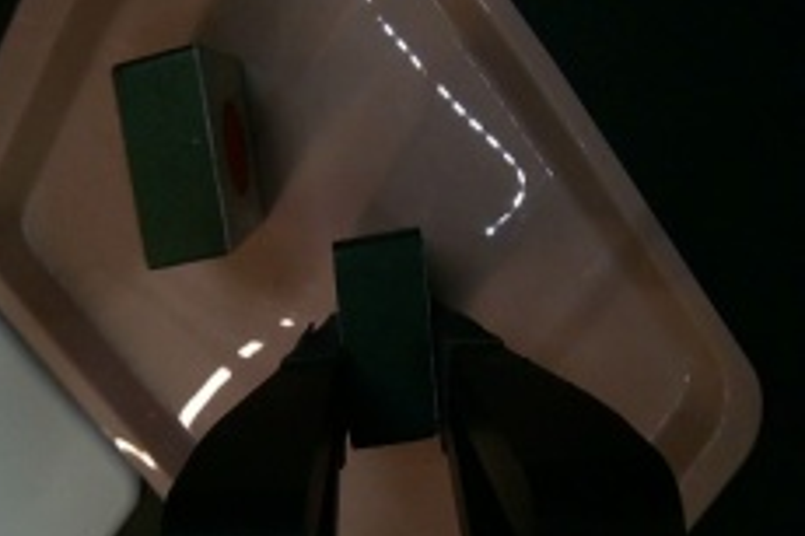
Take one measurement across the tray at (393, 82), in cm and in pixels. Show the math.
Actual size: about 15.3 cm
Edges: (87, 409), (555, 70)
Size in the image = sqrt((555 - 87)^2 + (409 - 70)^2) = 578 px
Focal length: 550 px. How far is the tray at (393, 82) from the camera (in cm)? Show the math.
Distance from the camera = focal length * actual size / size in the image = 550 * 15.3 / 578 = 14.6 cm
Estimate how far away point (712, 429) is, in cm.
16.3
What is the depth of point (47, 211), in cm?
16.4
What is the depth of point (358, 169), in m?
0.160
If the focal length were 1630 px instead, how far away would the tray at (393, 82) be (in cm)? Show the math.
Distance from the camera = focal length * actual size / size in the image = 1630 * 15.3 / 578 = 43.1 cm
